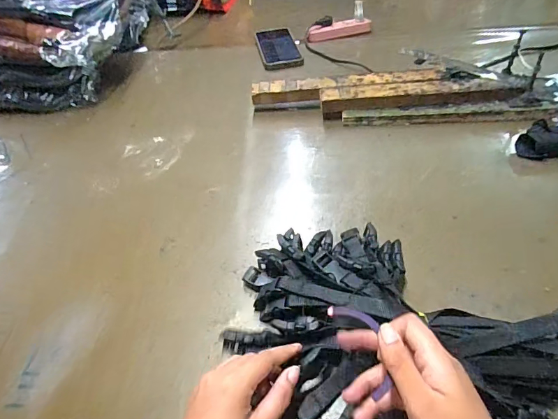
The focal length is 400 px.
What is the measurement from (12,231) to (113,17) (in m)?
0.426

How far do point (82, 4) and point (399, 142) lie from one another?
57.8 centimetres

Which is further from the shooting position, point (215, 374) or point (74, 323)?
point (74, 323)

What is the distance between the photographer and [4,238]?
0.738 meters

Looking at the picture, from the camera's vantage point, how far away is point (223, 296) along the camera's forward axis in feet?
1.447

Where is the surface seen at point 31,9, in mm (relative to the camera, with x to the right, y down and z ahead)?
(-400, -323, 660)

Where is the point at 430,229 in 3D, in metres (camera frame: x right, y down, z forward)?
(0.186, 0.024, 0.482)

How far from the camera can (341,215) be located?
1.678 ft

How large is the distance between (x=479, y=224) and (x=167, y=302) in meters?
0.377

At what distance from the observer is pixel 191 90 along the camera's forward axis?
1.214m

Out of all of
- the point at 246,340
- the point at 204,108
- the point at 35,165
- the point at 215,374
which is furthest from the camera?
the point at 204,108

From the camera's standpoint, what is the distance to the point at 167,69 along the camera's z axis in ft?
3.563

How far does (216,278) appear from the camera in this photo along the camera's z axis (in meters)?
0.459

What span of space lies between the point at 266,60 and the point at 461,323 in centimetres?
66.4

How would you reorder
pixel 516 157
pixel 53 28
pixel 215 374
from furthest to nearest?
1. pixel 53 28
2. pixel 516 157
3. pixel 215 374

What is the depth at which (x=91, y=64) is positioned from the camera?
74.9 centimetres

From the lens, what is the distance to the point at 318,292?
0.390m

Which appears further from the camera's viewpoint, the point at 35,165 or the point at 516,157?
the point at 35,165

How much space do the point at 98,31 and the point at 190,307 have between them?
1.764 feet

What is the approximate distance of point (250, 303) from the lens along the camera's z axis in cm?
43.2

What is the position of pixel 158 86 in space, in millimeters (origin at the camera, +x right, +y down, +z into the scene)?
(-318, -326, 1070)

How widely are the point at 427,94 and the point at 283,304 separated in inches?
16.77

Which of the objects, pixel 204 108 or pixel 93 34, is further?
pixel 204 108
